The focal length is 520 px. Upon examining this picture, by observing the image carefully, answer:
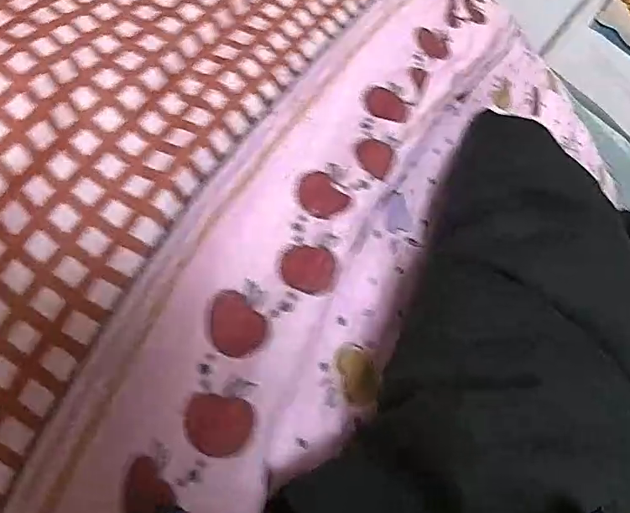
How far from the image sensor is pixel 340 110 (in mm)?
166

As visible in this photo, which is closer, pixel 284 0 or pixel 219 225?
pixel 219 225

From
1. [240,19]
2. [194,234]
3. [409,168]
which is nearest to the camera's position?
[194,234]

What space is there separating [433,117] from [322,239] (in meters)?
0.077

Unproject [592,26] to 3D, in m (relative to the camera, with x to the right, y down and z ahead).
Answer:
(0.321, -0.304, 0.531)

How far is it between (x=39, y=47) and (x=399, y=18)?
0.140m

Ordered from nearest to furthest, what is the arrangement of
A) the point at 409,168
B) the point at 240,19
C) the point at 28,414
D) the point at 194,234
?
the point at 28,414 < the point at 194,234 < the point at 240,19 < the point at 409,168

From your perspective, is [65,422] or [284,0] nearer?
[65,422]

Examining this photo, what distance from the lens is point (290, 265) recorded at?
0.140m

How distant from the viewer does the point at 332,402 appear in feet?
0.449

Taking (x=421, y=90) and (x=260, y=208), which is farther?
(x=421, y=90)

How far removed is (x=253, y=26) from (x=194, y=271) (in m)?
0.083

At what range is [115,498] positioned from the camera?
0.094 metres

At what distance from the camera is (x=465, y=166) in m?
0.191

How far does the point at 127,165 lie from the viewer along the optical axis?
11.9cm

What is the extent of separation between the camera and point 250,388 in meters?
0.123

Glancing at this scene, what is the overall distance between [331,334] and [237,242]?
3.6cm

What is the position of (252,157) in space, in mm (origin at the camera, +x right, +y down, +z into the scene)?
(-17, -28, 142)

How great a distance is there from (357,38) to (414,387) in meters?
0.126

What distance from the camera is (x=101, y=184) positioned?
0.372 feet

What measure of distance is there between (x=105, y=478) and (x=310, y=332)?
66mm

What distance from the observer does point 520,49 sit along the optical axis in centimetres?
27.4

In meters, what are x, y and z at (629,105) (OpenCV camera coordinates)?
(0.387, -0.216, 0.561)
